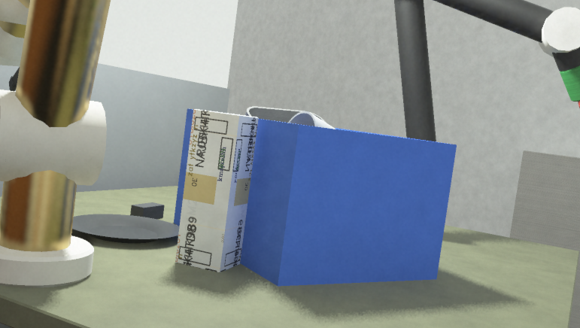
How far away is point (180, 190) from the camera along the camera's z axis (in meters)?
1.131

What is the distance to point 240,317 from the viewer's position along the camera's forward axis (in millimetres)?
667

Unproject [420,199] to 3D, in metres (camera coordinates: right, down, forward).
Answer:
(0.202, 0.055, 0.925)

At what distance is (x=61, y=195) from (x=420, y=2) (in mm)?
933

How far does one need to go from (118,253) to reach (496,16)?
89.5 centimetres

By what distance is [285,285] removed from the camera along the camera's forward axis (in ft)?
2.674

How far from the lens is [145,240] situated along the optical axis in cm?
94.5

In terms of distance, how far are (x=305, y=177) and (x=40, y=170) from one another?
330mm

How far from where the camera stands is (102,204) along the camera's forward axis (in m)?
1.245

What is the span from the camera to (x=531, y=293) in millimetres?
954

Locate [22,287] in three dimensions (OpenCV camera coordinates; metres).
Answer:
(-0.299, 0.137, 0.670)

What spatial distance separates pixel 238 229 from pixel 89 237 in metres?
0.252

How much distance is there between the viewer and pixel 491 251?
4.225 ft

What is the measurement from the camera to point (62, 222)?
0.712 meters

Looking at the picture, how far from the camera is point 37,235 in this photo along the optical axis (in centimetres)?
69.4

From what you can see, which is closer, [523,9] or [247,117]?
[247,117]

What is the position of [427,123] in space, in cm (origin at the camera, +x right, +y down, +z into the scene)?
(30.8, -9.0, 133.2)

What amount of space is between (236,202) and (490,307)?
38.9 centimetres

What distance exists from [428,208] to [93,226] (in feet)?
1.808
